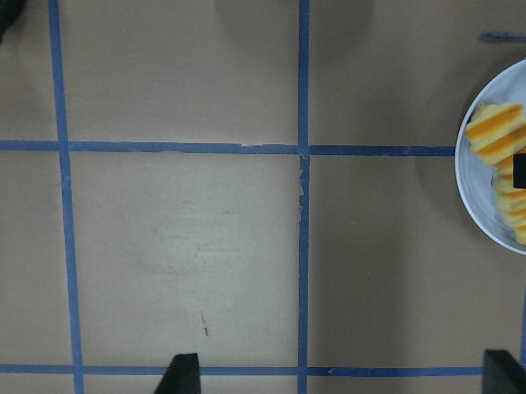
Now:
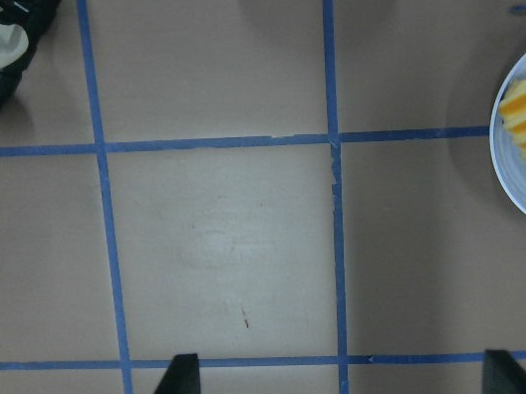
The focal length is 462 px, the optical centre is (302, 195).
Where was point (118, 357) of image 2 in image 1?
[70, 362]
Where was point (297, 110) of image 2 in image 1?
[268, 120]
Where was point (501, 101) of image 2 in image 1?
[468, 124]
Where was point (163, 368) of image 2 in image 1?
[118, 375]
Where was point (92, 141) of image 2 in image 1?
[54, 139]
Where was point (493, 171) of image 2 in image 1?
[457, 191]
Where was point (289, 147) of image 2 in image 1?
[258, 156]
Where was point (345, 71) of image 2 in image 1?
[318, 84]
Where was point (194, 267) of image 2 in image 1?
[155, 272]
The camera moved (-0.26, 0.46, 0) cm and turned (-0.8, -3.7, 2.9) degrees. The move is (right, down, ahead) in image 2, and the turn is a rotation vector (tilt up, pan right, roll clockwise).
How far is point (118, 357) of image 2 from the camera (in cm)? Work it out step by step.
Match in image 1: (70, 362)
Lens distortion: small
With the camera's turn undone = (70, 362) rotated by (0.8, 3.7, -2.9) degrees = (115, 360)
Parallax in x = 115 − 118 = -3 px, too small to triangulate
Depth ≈ 51.4 cm
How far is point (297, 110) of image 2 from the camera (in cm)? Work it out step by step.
Match in image 1: (268, 120)
Lens distortion: small
With the camera's turn undone = (268, 120) rotated by (0.8, 3.7, -2.9) degrees = (294, 115)
Parallax in y = 115 − 110 = 5 px, too small to triangulate
Depth ≈ 46.1 cm
